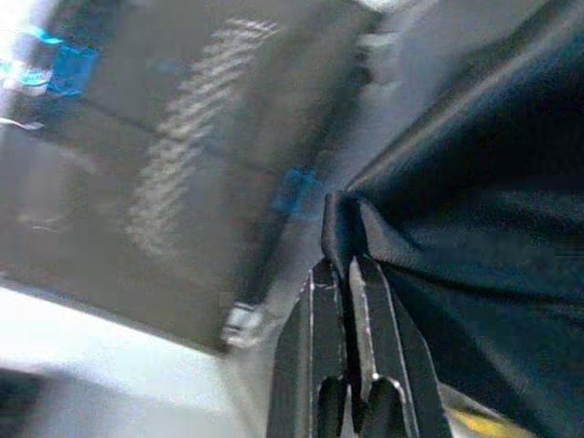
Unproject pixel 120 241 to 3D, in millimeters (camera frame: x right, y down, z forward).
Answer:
(-164, 21, 345)

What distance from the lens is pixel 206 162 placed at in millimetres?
372

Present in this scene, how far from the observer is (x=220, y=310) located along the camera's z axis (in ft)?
1.245

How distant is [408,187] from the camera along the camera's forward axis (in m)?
0.105

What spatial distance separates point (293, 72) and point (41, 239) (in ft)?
0.953

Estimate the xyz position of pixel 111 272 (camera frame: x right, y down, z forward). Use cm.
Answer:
(-17.1, 4.9, 34.2)

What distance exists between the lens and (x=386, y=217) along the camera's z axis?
4.28 inches

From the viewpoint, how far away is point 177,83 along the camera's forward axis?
354 millimetres

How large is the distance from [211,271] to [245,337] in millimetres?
74

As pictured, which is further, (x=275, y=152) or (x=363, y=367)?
(x=275, y=152)

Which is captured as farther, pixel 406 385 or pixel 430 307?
pixel 430 307

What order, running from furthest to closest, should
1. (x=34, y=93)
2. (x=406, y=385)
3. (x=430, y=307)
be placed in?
(x=34, y=93) → (x=430, y=307) → (x=406, y=385)

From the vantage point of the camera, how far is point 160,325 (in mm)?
355

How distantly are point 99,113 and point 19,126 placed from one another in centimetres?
6.1

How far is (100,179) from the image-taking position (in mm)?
335

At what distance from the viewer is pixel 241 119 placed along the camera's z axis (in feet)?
1.252

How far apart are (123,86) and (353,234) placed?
0.321 metres

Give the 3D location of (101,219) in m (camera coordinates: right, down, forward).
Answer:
(-0.178, 0.000, 0.338)

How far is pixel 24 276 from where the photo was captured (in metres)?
0.316

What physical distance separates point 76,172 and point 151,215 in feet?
0.240

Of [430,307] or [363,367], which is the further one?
[430,307]

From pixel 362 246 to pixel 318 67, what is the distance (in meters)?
0.355

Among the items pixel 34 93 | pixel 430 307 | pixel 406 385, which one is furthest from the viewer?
pixel 34 93
